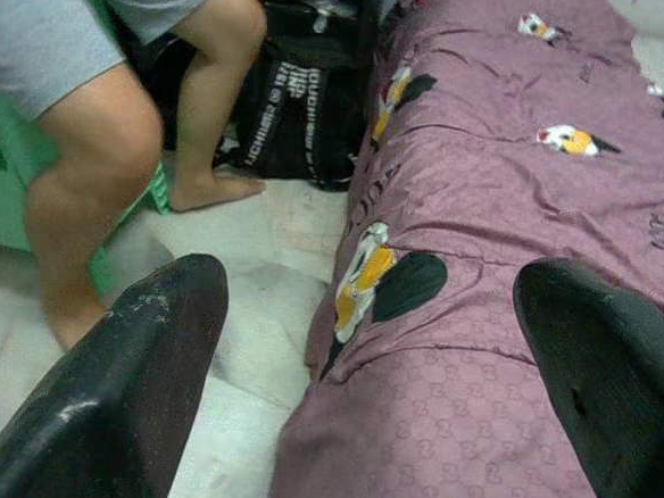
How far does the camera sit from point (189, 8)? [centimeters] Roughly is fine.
76cm
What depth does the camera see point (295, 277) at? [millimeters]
984mm
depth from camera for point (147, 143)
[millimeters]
580mm
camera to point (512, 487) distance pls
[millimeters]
330mm
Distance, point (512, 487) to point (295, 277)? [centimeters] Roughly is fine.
69cm
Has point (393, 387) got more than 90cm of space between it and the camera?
nope
